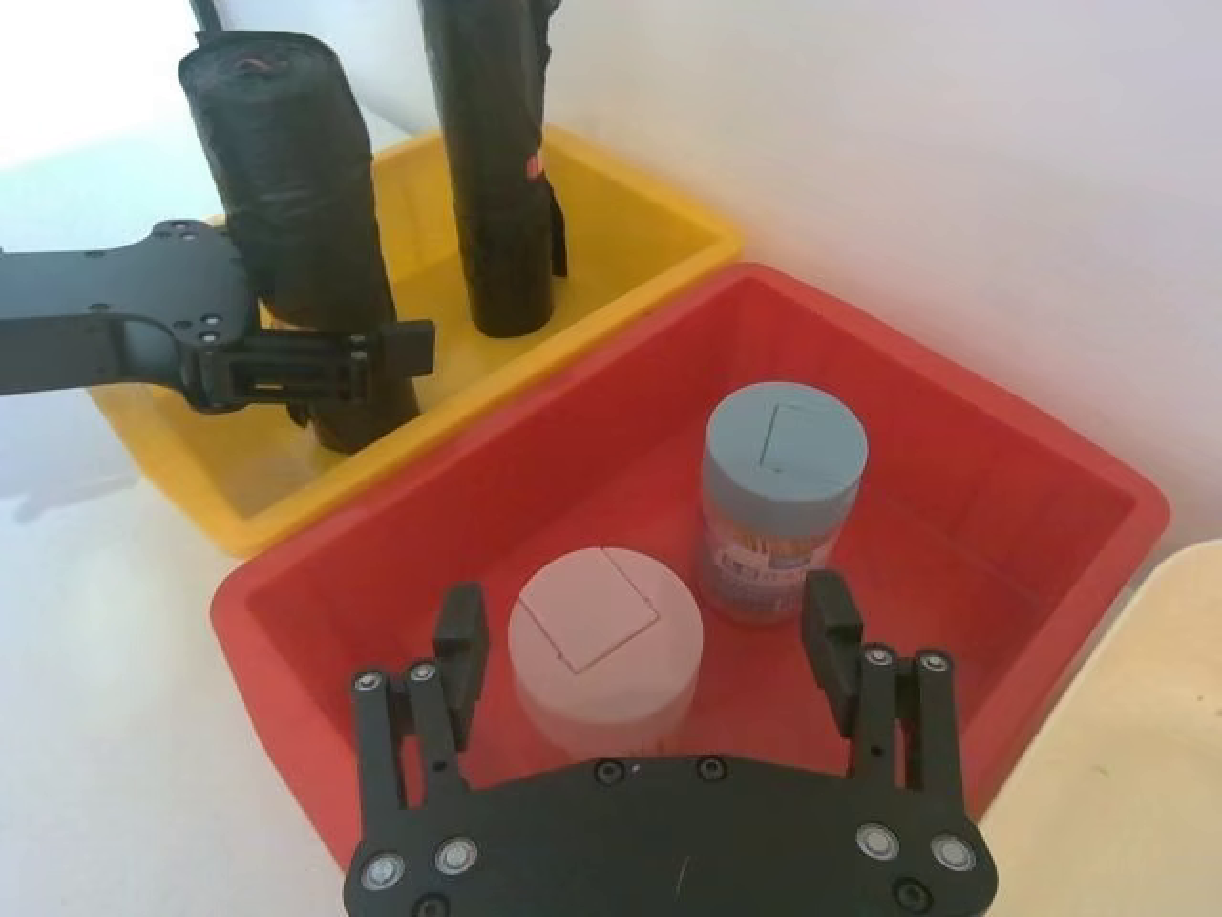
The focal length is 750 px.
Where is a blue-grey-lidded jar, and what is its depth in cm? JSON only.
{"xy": [783, 461], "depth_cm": 22.0}
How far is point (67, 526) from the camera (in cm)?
30.3
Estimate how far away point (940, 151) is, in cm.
27.2
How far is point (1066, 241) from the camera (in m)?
0.257
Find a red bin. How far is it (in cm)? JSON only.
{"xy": [1070, 497], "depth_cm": 24.6}
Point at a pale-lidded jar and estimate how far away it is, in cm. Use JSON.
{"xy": [596, 640], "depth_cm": 18.3}
